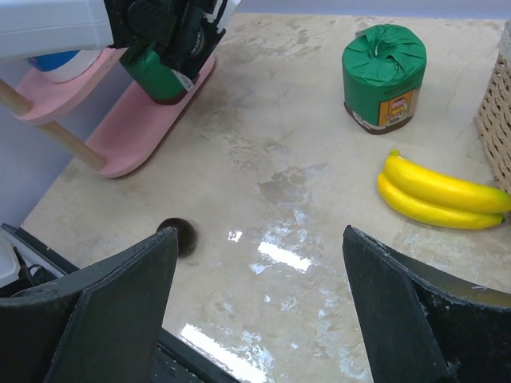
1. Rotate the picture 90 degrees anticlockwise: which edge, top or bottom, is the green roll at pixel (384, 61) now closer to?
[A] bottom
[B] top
[B] top
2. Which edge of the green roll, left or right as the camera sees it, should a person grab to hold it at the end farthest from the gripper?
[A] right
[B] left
[A] right
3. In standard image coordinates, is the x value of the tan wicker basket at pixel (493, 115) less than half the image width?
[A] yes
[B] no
[B] no
